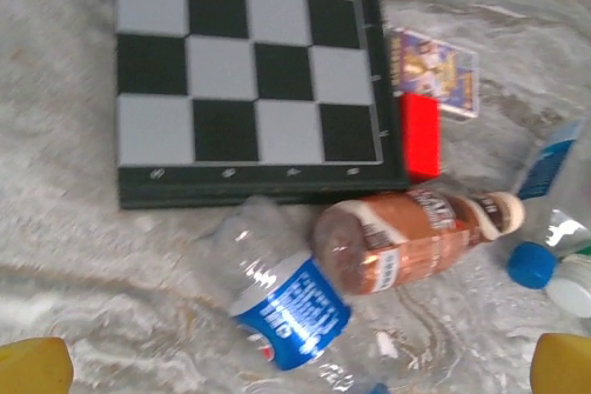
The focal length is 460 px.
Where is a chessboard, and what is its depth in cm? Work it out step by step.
Pixel: (246, 35)
Edge pixels: (118, 57), (385, 48)
Apparent span = √((385 − 118)² + (57 − 48)²) = 267 px
Physical span ≈ 17.6 cm
Distance from the camera = focal length × physical span / apparent span = 460 × 17.6 / 267 = 30.3 cm
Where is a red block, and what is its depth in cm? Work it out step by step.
Pixel: (418, 135)
Edge pixels: (419, 94), (425, 180)
Apparent span = √((425 − 419)² + (180 − 94)²) = 86 px
Physical span ≈ 6.4 cm
Distance from the camera = focal length × physical span / apparent span = 460 × 6.4 / 86 = 34.2 cm
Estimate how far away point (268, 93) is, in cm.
28.5
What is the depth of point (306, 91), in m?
0.294
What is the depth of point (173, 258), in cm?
28.4
